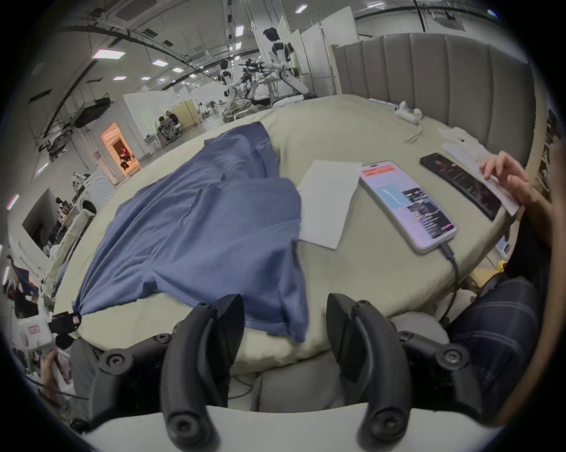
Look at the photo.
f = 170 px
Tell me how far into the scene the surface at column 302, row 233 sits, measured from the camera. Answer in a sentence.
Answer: The surface at column 302, row 233 sits 175 millimetres from the camera.
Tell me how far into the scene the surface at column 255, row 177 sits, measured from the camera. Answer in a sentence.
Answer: The surface at column 255, row 177 sits 255 millimetres from the camera.
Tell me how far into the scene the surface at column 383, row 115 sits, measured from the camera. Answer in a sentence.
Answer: The surface at column 383, row 115 sits 404 millimetres from the camera.
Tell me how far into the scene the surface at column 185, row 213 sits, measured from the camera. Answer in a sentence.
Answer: The surface at column 185, row 213 sits 243 millimetres from the camera.
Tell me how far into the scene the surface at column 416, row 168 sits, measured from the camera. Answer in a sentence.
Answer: The surface at column 416, row 168 sits 200 millimetres from the camera.
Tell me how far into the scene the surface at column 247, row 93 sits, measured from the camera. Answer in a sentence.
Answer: The surface at column 247, row 93 sits 3898 millimetres from the camera.
